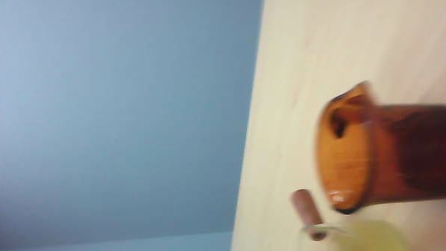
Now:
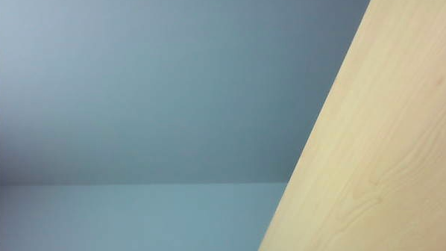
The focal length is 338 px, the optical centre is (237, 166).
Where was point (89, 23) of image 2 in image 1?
[68, 99]
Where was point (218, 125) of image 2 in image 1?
[196, 179]
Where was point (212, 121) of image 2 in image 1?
[190, 176]
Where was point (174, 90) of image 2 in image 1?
[151, 151]
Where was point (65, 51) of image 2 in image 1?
[47, 125]
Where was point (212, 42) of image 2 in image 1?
[181, 107]
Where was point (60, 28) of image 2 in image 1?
[42, 104]
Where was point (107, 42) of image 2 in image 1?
[86, 114]
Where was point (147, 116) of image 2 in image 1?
[127, 176]
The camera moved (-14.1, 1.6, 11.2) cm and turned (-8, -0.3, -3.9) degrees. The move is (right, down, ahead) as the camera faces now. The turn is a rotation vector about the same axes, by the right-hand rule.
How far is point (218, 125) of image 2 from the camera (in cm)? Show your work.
Match in image 1: (196, 179)
Lens distortion: small
With the camera's turn undone = (196, 179) rotated by (8, 0.3, 3.9) degrees = (198, 129)
Parallax in x = 198 - 218 = -20 px
Pixels from centre = 198 - 237 = -39 px
Depth = (focal length * move right - pixels from centre * move ahead) / parallax = (338 * (-14.1) - (-39) * 11.2) / (-20) = (-4765.8 - (-436.8)) / (-20) = -4329 / (-20) = 216.4 cm
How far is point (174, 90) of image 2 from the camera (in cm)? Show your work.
Match in image 1: (151, 151)
Lens distortion: small
With the camera's turn undone = (151, 151) rotated by (8, 0.3, 3.9) degrees = (154, 97)
Parallax in x = 154 - 174 = -20 px
Pixels from centre = 154 - 237 = -83 px
Depth = (focal length * move right - pixels from centre * move ahead) / parallax = (338 * (-14.1) - (-83) * 11.2) / (-20) = (-4765.8 - (-929.6)) / (-20) = -3836.2 / (-20) = 191.8 cm
